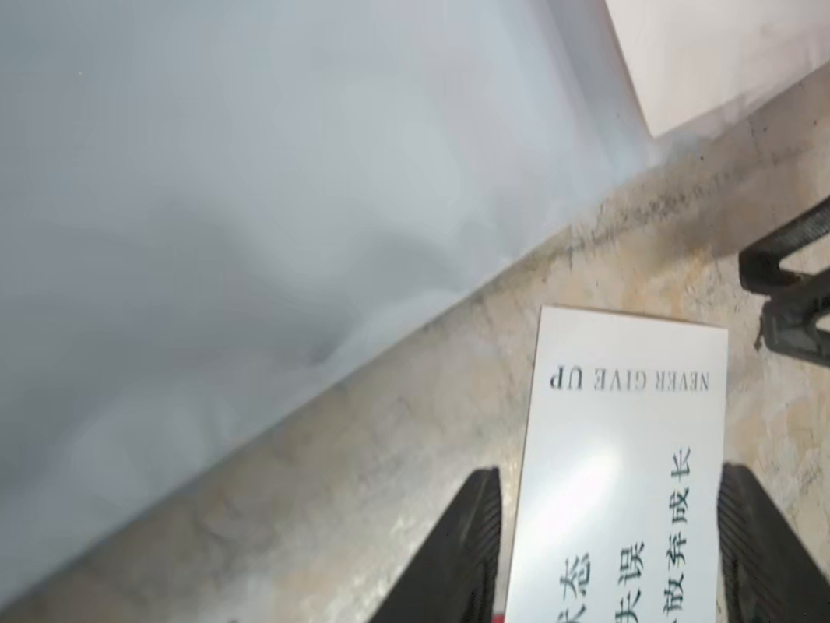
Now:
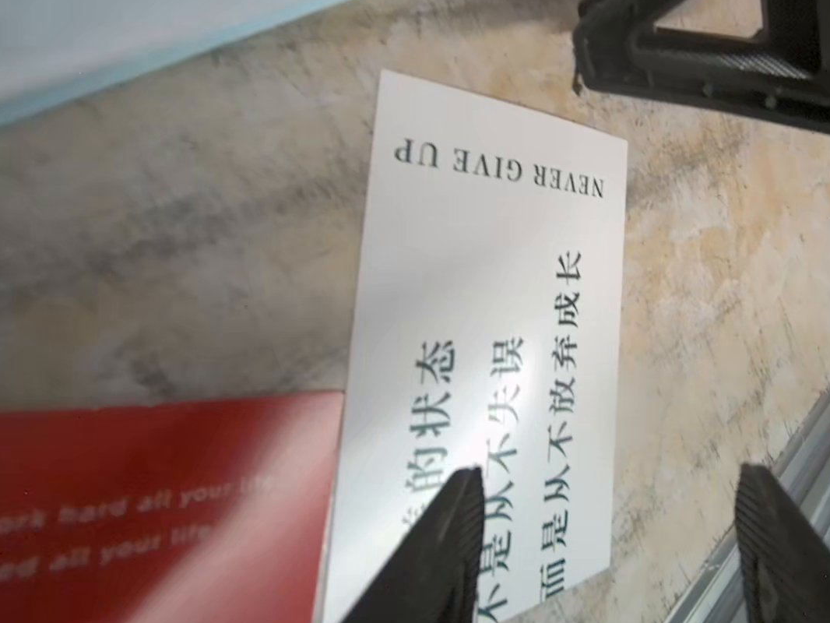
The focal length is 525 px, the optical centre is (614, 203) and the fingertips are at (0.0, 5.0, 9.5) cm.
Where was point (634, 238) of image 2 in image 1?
[732, 423]
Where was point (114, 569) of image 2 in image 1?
out of view
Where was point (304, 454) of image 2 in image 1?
out of view
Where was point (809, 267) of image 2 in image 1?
out of view
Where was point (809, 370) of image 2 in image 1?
out of view
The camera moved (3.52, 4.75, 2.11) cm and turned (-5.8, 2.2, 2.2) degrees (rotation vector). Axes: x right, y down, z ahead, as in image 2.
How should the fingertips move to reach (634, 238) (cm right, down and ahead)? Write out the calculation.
In image 1: (732, 423)
Lens distortion: small, but non-square pixels can throw off triangulation
Depth by eye: about 20.2 cm
Right of the camera = (x - centre x) * depth / focal length = (634 - 614) * 20.2 / 525 = 0.8 cm
Down from the camera = (y - centre y) * depth / focal length = (238 - 203) * 20.2 / 525 = 1.3 cm
Offset = (right, down, depth) - fingertips = (0.8, 1.3, 20.2) - (0.0, 5.0, 9.5) = (0.8, -3.7, 10.7) cm
Between the fingers? no
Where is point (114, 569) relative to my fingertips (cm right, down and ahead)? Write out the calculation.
In image 1: out of view, so can't triangulate
Depth by eye: about 10.0 cm
Right of the camera: about -9.6 cm
Down from the camera: about 6.6 cm
Offset = (right, down, depth) - fingertips = (-9.6, 6.6, 10.0) - (0.0, 5.0, 9.5) = (-9.6, 1.6, 0.5) cm
Between the fingers? no
